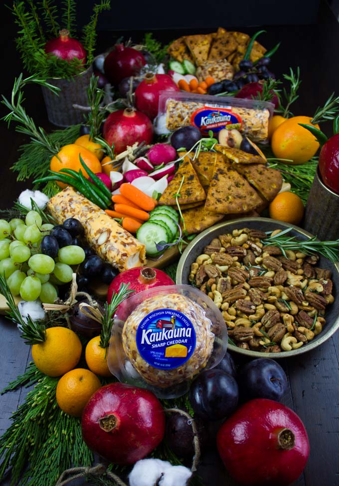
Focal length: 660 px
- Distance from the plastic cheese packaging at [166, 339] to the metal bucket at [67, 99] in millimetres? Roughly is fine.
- Close to 587 millimeters.
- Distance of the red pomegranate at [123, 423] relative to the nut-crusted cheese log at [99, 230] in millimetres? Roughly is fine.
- Roughly 287 millimeters.
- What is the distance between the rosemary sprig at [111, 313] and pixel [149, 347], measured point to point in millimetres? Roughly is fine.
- Straight line: 61 millimeters.
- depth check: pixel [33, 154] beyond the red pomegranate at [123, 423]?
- Yes
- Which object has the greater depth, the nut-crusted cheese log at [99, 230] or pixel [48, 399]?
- Farther: the nut-crusted cheese log at [99, 230]
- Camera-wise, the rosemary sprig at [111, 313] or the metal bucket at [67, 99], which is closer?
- The closer one is the rosemary sprig.
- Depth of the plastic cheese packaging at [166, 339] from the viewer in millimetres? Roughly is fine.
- It's 684 millimeters away.
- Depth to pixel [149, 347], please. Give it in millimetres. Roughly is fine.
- About 688 millimeters.
